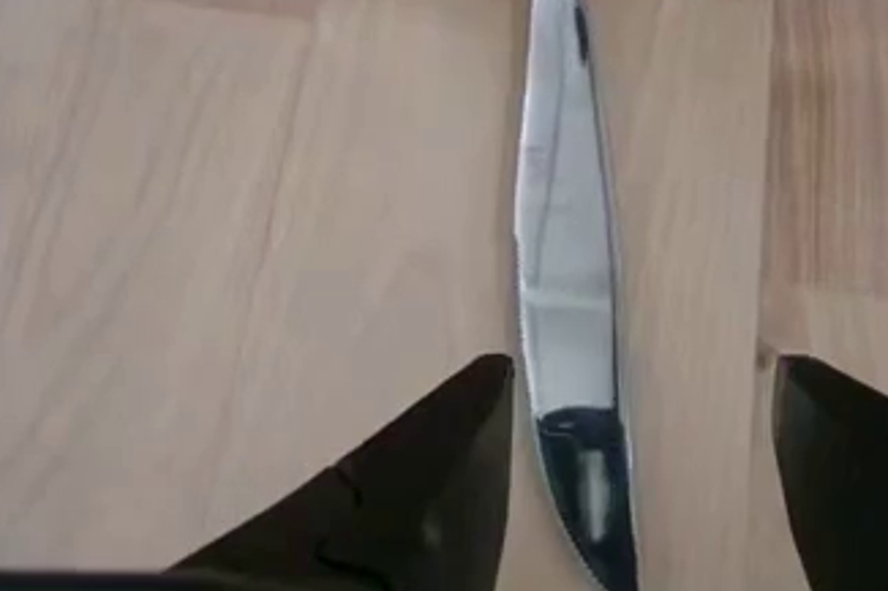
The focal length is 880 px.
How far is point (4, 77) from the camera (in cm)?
17.1
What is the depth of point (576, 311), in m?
0.17
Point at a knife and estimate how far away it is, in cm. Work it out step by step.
Position in the image: (565, 232)
Opposite edges: (518, 177), (608, 170)
Size in the image = sqrt((608 - 518)^2 + (177 - 170)^2) = 90 px
Real size ≈ 1.8 cm
Distance = focal length * real size / size in the image = 880 * 1.8 / 90 = 17.6 cm
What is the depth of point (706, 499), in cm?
15.7
